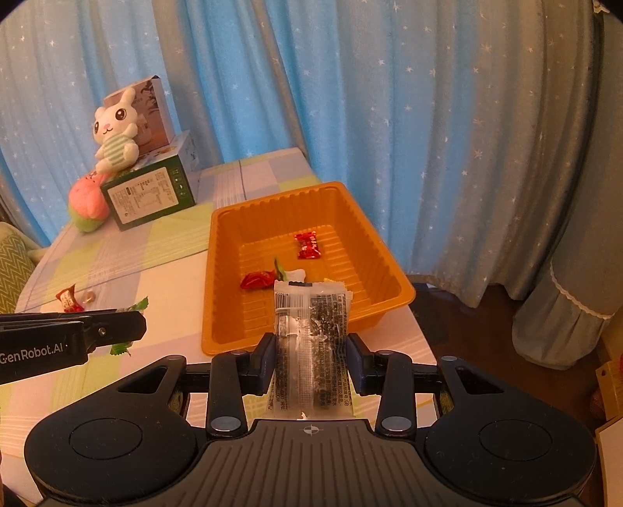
Query: Tell me the distance between the camera and the surface at x=215, y=234. Reply in plain English.
Result: Roughly 40.0 cm.
Query: How far from the surface at x=215, y=234 is the surface at x=76, y=310? Reply in plain English.
Result: approx 31.2 cm
Query: Which is the more faraway one, the surface at x=372, y=53 or the surface at x=76, y=310? Reply in plain English.
Result: I think the surface at x=372, y=53.
